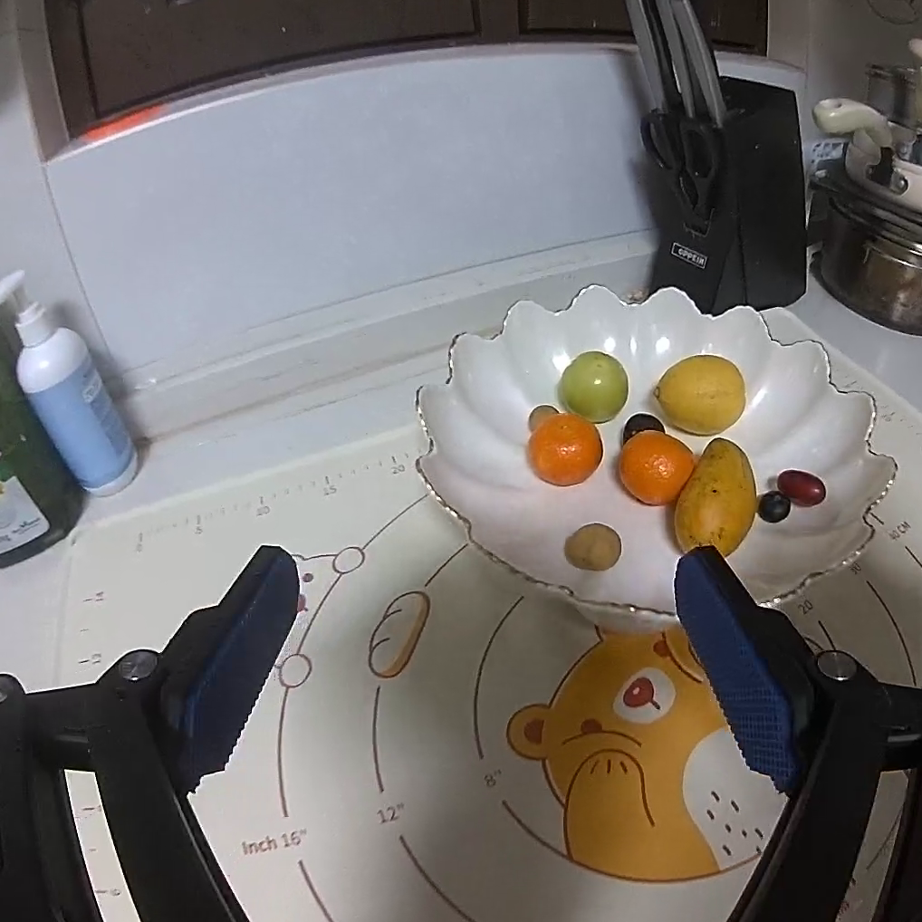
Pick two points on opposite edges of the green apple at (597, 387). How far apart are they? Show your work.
Physical span: about 4.9 cm
Endpoints: (563, 370), (626, 402)
Span in pixels = sqrt((626 - 563)^2 + (402 - 370)^2) = 71 px
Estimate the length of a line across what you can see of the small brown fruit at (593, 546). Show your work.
Physical span: about 3.1 cm
Endpoints: (565, 542), (621, 551)
Span in pixels = sqrt((621 - 565)^2 + (551 - 542)^2) = 57 px
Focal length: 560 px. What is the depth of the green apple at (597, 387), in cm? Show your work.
Depth = focal length * physical span / span in pixels = 560 * 4.9 / 71 = 38.6 cm
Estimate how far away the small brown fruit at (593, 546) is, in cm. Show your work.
Depth = focal length * physical span / span in pixels = 560 * 3.1 / 57 = 30.5 cm
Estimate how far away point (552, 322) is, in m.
0.415
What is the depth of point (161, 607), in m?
0.291
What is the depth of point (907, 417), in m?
0.383
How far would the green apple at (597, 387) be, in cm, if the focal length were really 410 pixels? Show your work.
Depth = focal length * physical span / span in pixels = 410 * 4.9 / 71 = 28.3 cm
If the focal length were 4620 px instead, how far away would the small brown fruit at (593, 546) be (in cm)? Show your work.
Depth = focal length * physical span / span in pixels = 4620 * 3.1 / 57 = 251.3 cm
